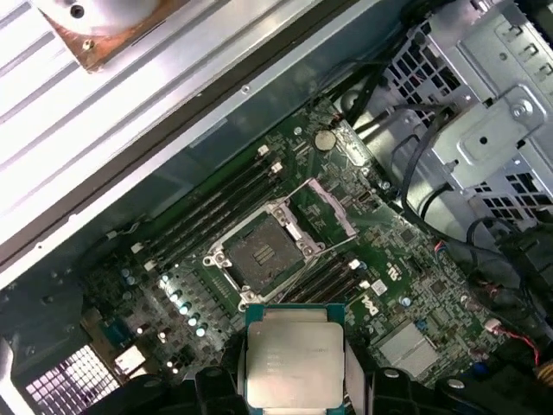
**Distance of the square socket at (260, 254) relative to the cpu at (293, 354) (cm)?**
18.2 cm.

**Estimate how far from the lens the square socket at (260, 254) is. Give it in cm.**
33.0 cm.

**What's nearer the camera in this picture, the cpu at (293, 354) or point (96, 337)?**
The cpu at (293, 354).

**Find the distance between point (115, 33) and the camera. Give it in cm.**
34.1 cm.

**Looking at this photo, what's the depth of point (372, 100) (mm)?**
355 mm.

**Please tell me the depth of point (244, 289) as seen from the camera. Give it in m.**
0.329 m.

